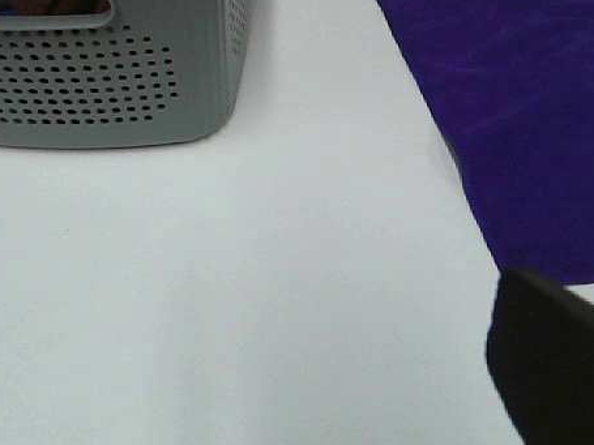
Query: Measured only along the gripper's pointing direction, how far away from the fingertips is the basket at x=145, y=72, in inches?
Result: ~11.9 inches
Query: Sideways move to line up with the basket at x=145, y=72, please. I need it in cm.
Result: left by 5.2 centimetres
